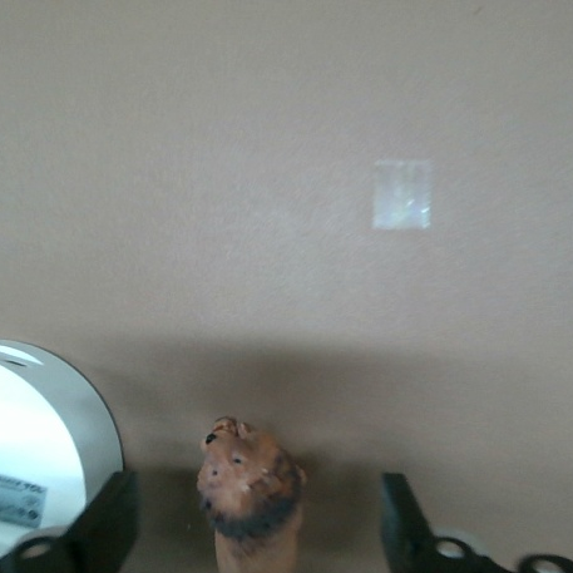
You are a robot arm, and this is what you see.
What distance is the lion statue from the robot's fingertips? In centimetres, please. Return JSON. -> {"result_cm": 1.8}
